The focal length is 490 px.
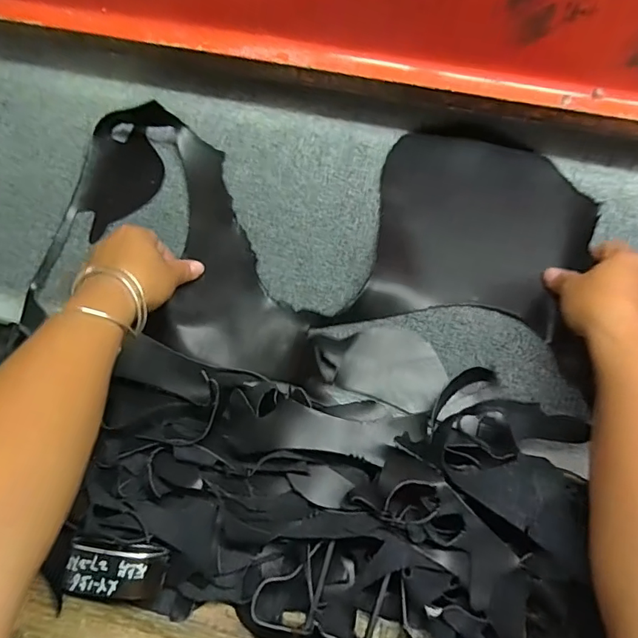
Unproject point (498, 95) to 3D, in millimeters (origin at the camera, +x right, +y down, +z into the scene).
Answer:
(173, -215, 467)

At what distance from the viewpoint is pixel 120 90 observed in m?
0.591

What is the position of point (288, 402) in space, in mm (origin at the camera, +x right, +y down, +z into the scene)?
(-27, 73, 422)

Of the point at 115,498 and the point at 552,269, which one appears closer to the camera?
the point at 115,498

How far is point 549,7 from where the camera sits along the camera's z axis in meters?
0.403

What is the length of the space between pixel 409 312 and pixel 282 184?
0.198m

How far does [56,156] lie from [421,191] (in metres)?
0.409

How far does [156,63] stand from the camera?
561 mm

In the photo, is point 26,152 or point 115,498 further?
point 26,152

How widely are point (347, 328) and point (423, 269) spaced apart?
96 millimetres

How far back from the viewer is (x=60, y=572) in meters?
0.387

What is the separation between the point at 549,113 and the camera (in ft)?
1.534

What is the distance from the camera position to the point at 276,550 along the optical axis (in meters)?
0.406

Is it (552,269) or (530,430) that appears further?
(552,269)

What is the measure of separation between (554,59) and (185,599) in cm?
56.6

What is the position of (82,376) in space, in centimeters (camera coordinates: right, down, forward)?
(-15.6, 3.8, 32.0)

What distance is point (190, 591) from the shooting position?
39.1 centimetres

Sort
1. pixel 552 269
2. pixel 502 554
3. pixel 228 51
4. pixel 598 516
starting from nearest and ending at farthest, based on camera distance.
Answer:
pixel 598 516
pixel 502 554
pixel 552 269
pixel 228 51

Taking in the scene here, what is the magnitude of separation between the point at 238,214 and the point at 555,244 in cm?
31.9

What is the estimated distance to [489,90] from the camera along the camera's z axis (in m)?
0.467

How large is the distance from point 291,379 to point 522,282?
0.239 metres

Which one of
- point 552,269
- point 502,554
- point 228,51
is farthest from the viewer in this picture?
point 228,51

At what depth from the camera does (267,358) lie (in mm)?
448
